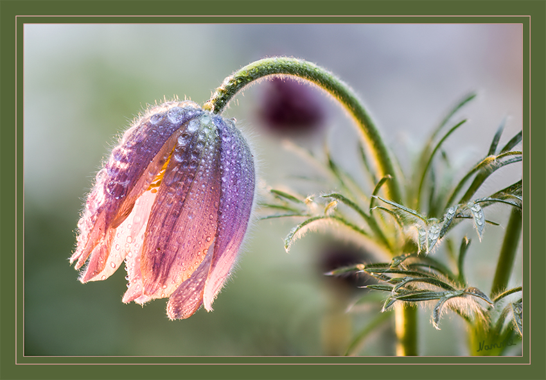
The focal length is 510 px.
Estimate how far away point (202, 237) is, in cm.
8.3
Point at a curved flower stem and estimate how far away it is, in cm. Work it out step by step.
Pixel: (324, 84)
Edges: (241, 69), (394, 169)
Size in pixels = √((394 - 241)² + (169 - 69)²) = 183 px
True size ≈ 3.5 cm
Distance = focal length × true size / size in pixels = 510 × 3.5 / 183 = 9.8 cm
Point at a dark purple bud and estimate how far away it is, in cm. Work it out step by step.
Pixel: (290, 107)
Edges: (261, 97), (325, 119)
Size in pixels = √((325 - 261)² + (119 - 97)²) = 68 px
True size ≈ 2.3 cm
Distance = focal length × true size / size in pixels = 510 × 2.3 / 68 = 17.2 cm
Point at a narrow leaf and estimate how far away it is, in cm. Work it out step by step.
Pixel: (432, 156)
Edges: (417, 199), (464, 119)
Size in pixels = √((464 - 417)² + (199 - 119)²) = 93 px
True size ≈ 1.9 cm
Distance = focal length × true size / size in pixels = 510 × 1.9 / 93 = 10.4 cm
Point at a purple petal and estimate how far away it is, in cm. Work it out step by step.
Pixel: (230, 205)
Edges: (211, 309), (234, 124)
Size in pixels = √((234 - 211)² + (309 - 124)²) = 186 px
True size ≈ 3.2 cm
Distance = focal length × true size / size in pixels = 510 × 3.2 / 186 = 8.8 cm
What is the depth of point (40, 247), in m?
0.20
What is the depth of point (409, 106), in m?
0.21
